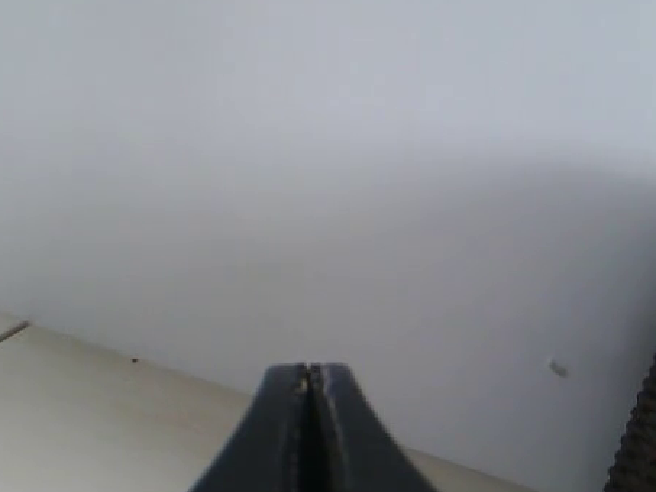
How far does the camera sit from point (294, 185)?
664mm

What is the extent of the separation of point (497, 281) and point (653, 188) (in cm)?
14.9

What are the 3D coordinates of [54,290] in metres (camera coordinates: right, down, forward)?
(-0.290, 0.047, 0.749)

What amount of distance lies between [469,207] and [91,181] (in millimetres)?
369

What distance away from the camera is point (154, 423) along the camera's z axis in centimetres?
63.6

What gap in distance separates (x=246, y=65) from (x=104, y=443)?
1.140ft

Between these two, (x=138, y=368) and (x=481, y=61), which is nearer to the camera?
(x=481, y=61)

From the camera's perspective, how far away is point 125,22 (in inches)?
25.60

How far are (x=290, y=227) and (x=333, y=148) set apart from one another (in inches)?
3.47

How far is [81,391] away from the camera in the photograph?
0.658 meters

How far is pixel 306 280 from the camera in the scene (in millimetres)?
689

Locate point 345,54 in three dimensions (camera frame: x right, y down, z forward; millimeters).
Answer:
(15, -168, 620)

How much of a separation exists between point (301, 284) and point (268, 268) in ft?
0.119

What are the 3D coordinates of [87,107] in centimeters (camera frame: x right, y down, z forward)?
(-23.3, -13.4, 68.2)

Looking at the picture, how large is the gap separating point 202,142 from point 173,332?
203mm

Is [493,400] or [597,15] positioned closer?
[597,15]

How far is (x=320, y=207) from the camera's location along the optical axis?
2.183 feet

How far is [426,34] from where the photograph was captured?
23.72 inches

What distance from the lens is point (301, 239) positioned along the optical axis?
67.8 centimetres

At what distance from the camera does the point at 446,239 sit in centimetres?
65.1
